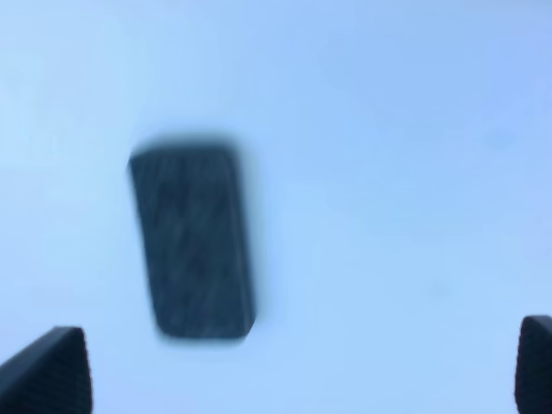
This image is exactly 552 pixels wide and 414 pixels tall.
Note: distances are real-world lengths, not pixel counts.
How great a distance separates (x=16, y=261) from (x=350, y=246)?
187 millimetres

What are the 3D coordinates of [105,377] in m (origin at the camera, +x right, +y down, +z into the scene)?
(-0.100, 0.100, 0.334)

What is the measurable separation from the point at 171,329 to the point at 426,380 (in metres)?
0.143

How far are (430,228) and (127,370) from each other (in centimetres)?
19.0

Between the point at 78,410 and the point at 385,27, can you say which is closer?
the point at 78,410

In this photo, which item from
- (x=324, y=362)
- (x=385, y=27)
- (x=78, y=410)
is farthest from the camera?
(x=324, y=362)

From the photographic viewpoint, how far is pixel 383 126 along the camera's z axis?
0.918 ft

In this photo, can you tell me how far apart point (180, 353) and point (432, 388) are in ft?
0.465

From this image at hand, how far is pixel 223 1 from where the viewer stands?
0.274 m

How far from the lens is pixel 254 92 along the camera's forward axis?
0.931 feet

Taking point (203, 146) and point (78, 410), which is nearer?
point (78, 410)

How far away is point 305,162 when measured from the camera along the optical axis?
28.9cm

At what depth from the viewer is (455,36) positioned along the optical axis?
0.266 metres

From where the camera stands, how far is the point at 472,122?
0.274 meters

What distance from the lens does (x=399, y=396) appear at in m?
0.313

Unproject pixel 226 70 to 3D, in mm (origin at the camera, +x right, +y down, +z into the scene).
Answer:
(-25, -68, 282)

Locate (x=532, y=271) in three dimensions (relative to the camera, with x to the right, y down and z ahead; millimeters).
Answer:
(130, 33, 287)

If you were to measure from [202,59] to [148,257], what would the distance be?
0.107 meters

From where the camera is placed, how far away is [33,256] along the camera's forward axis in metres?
0.320

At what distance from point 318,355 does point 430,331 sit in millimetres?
62

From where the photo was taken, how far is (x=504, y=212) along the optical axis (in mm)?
282

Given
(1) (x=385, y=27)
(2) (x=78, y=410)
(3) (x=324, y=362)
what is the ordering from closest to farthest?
(2) (x=78, y=410) → (1) (x=385, y=27) → (3) (x=324, y=362)

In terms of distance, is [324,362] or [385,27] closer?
[385,27]
